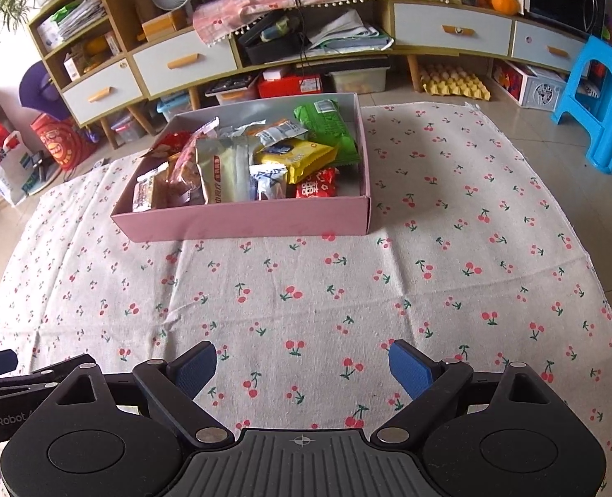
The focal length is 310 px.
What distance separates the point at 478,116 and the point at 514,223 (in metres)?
0.197

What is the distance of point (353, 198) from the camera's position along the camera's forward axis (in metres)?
0.236

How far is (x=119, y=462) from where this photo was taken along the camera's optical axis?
3.9cm

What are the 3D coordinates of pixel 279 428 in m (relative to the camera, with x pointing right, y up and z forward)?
(-0.017, -0.119, 0.180)

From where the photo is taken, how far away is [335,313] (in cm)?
22.7

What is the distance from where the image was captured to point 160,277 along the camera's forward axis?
0.881 feet

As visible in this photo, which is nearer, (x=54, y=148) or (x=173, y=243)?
(x=173, y=243)

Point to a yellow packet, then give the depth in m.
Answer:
(297, 156), 0.270 m

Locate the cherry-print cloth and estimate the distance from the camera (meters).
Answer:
(446, 249), 0.246 meters

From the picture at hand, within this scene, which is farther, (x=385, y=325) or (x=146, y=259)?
(x=146, y=259)

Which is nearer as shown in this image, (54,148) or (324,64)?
(324,64)

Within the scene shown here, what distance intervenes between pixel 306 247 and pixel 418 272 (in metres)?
0.097

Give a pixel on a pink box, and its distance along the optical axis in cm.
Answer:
[244, 218], 26.2 cm

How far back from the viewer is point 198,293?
0.255 metres

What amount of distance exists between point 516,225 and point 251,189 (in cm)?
25.3

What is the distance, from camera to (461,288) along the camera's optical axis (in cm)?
22.1

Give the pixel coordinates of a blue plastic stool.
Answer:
(596, 100)

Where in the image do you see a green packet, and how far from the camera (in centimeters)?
(326,125), 30.7 centimeters

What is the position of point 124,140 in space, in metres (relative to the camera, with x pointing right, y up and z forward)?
(-0.832, 0.512, 1.187)

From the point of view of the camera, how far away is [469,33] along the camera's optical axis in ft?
2.586

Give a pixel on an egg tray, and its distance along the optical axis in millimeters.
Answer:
(453, 83), 1019 millimeters

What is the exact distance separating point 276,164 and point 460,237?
6.95 inches

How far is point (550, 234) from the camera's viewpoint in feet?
0.743
